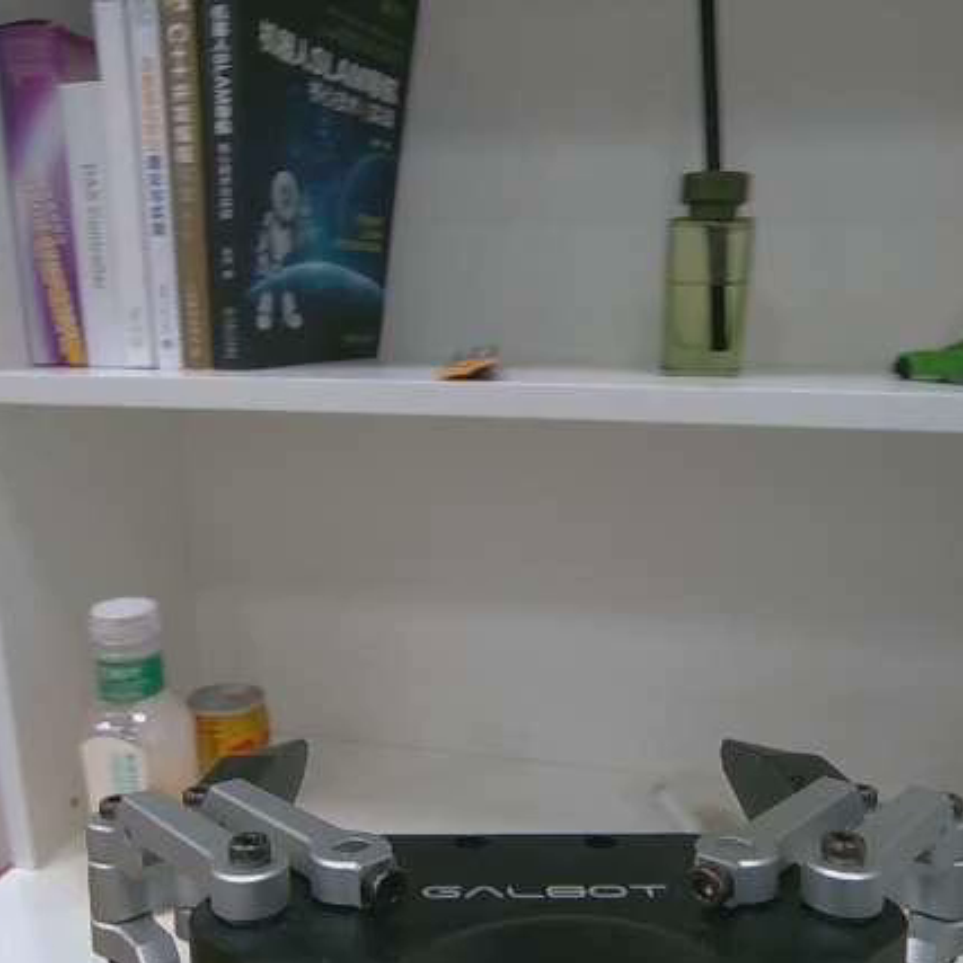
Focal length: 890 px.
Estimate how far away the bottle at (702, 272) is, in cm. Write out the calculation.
True size ≈ 4.6 cm
Edge pixels: (669, 271), (750, 275)
Apparent size = √((750 − 669)² + (275 − 271)²) = 81 px
Depth = focal length × true size / apparent size = 890 × 4.6 / 81 = 50.5 cm
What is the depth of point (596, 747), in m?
0.77
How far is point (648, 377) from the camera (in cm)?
51.7
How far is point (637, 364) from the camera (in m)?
0.68
